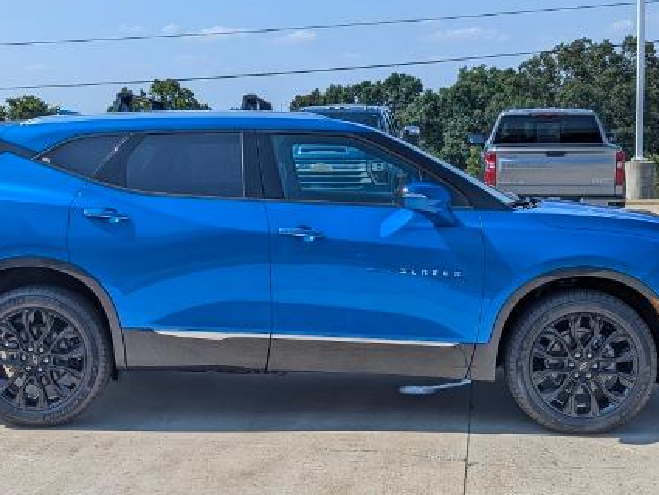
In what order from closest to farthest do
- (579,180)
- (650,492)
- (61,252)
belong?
1. (650,492)
2. (61,252)
3. (579,180)

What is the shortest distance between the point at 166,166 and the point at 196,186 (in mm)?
204

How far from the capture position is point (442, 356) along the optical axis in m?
5.37

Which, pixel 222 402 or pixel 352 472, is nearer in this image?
pixel 352 472

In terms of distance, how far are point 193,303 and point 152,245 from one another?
1.22ft

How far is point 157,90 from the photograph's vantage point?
3536 centimetres

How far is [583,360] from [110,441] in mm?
2525

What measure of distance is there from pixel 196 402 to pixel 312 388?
76 centimetres

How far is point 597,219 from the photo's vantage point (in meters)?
5.43

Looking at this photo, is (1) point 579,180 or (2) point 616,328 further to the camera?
(1) point 579,180

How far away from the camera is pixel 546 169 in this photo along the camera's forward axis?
42.6 ft

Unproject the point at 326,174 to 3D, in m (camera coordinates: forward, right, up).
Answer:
(5.54, -0.02, 0.40)

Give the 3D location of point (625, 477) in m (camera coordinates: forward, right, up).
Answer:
(4.80, 1.39, -1.07)

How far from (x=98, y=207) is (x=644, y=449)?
311cm

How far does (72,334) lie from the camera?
18.1ft

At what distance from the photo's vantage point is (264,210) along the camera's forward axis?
5.41 meters

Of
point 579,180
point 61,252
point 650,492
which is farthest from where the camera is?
point 579,180

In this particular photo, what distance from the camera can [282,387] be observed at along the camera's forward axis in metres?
6.43

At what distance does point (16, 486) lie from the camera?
4.67 metres

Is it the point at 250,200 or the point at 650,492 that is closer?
the point at 650,492

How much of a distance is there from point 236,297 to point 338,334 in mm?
574

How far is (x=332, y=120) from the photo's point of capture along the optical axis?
222 inches

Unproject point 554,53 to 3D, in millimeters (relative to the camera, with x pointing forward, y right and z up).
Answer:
(66660, 14693, 12671)
